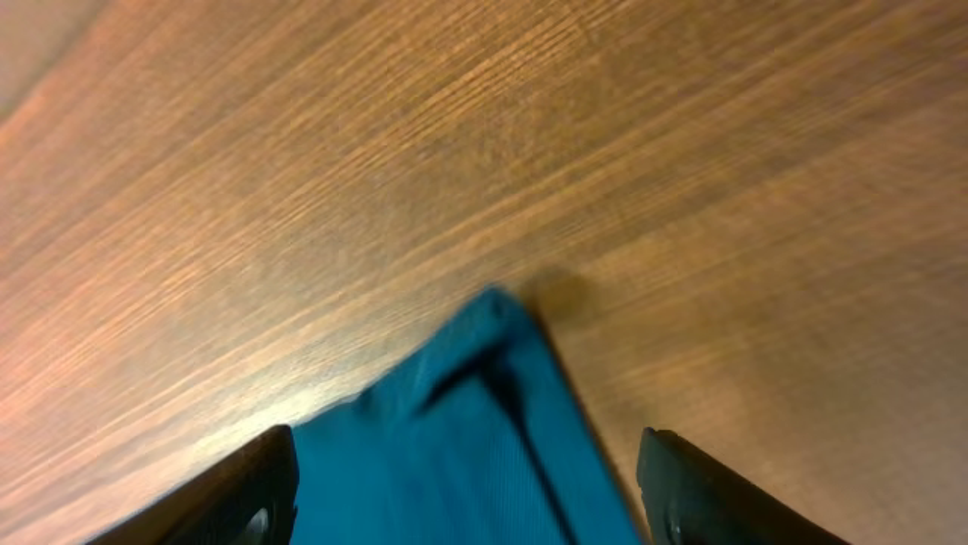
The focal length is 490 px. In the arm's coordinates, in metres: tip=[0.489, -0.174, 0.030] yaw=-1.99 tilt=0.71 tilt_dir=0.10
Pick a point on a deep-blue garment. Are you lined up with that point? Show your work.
Deep-blue garment: pixel (451, 459)
Going straight down, the gripper lands at: (538, 425)
Offset right in the picture ~ -0.026 m
Offset up in the picture ~ -0.012 m
Picture right, in the arm's axes = (cos(yaw), sin(yaw)) = (cos(-1.99), sin(-1.99)) = (-0.407, -0.913)
Picture up, in the arm's axes = (-sin(yaw), cos(yaw)) = (0.913, -0.407)
Move = offset right * picture right + offset up * picture up = -0.026 * (-0.407, -0.913) + (-0.012) * (0.913, -0.407) = (0.000, 0.029) m
Target = tip + move = (0.489, -0.174) + (0.000, 0.029) = (0.489, -0.145) m
Length of the move = sqrt(0.000**2 + 0.029**2) = 0.029 m
Lined up (within 0.02 m)? 0.029 >= 0.02, so no
